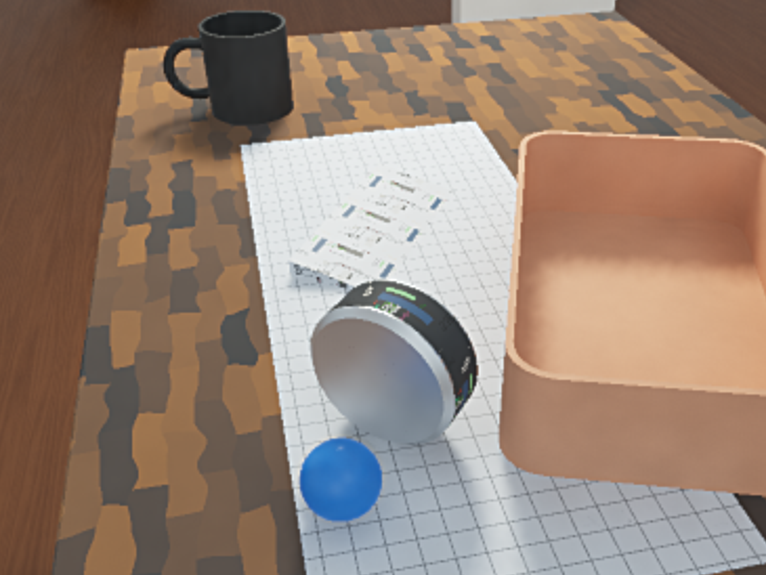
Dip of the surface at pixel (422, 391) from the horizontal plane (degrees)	90
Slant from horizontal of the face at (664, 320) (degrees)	0
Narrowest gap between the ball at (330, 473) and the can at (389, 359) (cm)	2.7
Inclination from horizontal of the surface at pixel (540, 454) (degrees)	90
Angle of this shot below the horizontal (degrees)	34
